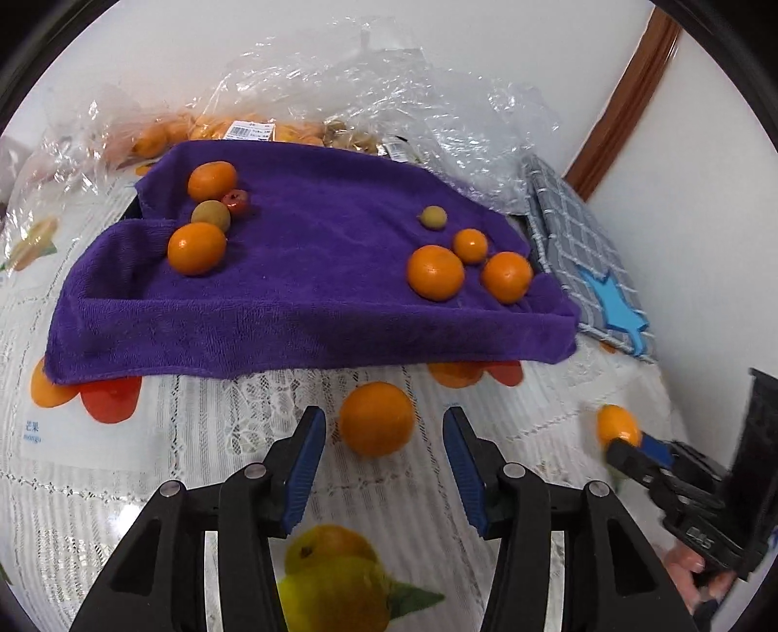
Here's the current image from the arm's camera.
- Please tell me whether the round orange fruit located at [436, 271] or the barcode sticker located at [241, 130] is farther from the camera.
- the barcode sticker
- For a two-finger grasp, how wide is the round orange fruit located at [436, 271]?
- 4.0 cm
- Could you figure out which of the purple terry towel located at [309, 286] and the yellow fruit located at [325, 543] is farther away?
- the purple terry towel
